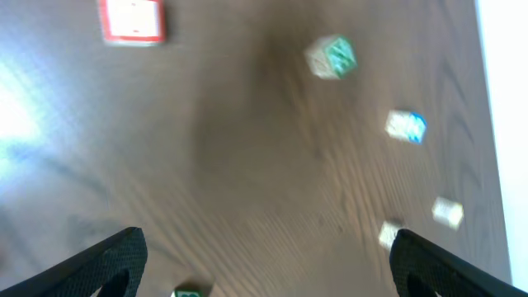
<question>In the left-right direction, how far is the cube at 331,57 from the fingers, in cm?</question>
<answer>Right by 6 centimeters</answer>
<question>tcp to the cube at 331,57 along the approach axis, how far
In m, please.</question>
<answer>0.20 meters</answer>
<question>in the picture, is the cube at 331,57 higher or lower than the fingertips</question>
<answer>Higher</answer>
